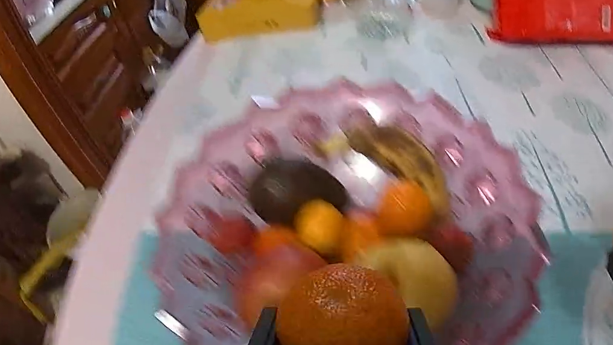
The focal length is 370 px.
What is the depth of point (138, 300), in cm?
29.1
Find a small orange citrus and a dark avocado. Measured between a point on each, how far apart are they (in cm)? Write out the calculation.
Small orange citrus: at (343, 321), depth ≈ 9.9 cm
Dark avocado: at (286, 185), depth ≈ 27.0 cm
Offset across the image ≈ 6.8 cm
Depth offset = 27.0 − 9.9 = 17.1 cm
Straight-line distance = √(offset across the image² + depth offset²) = √(6.8² + 17.1²) = 18.4 cm
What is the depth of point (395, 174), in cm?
29.4
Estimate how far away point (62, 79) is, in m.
0.93
